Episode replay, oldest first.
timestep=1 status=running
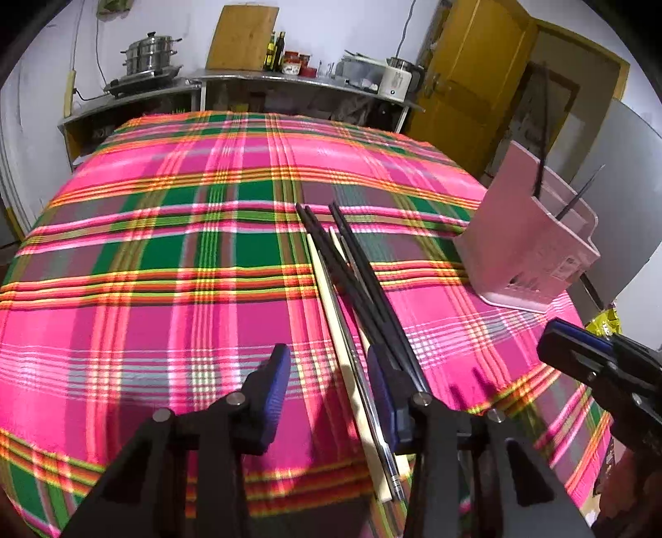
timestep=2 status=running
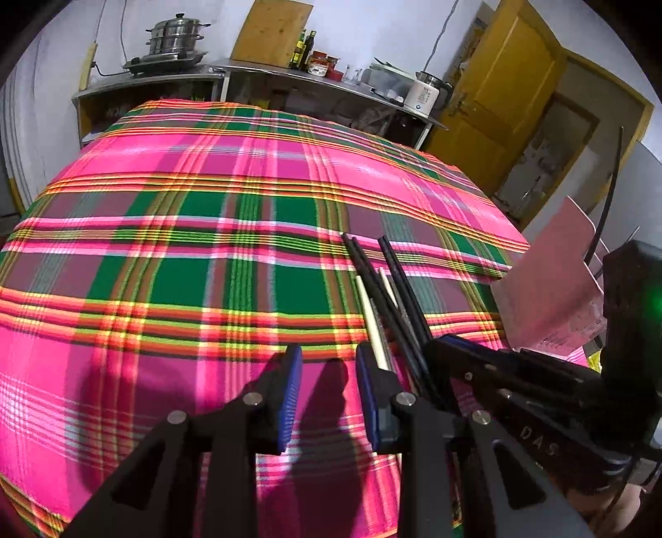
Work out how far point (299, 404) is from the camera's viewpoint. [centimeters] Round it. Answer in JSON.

{"answer_cm": 12}

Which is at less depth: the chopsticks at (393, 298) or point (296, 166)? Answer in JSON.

{"answer": "chopsticks at (393, 298)"}

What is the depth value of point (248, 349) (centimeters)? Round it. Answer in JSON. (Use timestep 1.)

{"answer_cm": 14}

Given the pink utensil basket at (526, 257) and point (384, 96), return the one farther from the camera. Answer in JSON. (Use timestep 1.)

{"answer": "point (384, 96)"}

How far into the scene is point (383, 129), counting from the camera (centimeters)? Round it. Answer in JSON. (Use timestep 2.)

{"answer_cm": 133}

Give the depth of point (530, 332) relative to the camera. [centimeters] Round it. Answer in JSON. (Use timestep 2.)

{"answer_cm": 18}

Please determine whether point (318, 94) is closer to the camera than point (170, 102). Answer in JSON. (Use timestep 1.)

{"answer": false}

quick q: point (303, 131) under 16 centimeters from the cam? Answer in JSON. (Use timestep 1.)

{"answer": false}

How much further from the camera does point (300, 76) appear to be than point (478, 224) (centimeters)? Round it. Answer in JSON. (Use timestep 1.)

{"answer_cm": 76}

